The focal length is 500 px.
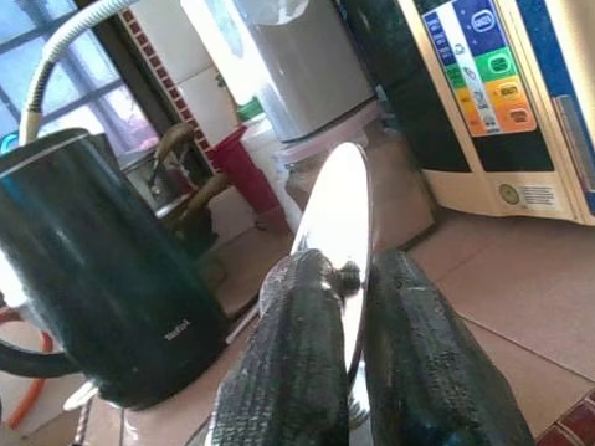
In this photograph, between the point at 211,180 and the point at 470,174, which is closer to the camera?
the point at 470,174

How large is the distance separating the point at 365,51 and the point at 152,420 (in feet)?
1.326

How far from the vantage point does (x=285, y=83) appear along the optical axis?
1.545ft

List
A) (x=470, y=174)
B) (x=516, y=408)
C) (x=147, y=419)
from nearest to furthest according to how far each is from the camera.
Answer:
(x=516, y=408)
(x=470, y=174)
(x=147, y=419)

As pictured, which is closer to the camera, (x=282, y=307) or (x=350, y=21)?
(x=282, y=307)

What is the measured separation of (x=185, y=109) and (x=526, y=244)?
614 millimetres

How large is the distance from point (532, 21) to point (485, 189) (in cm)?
15.3

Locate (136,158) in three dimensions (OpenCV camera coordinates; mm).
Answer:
(-209, -84, 652)

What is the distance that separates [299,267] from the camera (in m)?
0.080

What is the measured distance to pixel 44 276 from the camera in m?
0.449

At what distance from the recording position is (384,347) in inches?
2.75

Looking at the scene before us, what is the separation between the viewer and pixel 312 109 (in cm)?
47.7

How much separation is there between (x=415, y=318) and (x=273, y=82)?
0.433 meters

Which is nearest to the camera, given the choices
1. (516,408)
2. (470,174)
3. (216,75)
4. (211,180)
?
(516,408)

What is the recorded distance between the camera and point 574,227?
373 mm

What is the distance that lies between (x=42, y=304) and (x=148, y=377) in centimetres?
11.6

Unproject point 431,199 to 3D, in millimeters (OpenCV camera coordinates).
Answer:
(135, -24, 493)

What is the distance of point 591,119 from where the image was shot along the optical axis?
28.6 cm

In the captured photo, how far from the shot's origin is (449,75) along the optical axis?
1.211ft

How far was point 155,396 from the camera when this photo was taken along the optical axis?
0.479 meters

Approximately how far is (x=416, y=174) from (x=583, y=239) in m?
0.169

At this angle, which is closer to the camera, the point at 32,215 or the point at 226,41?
the point at 32,215

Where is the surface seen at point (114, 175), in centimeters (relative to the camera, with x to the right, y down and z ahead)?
(-17.5, -4.5, 48.2)
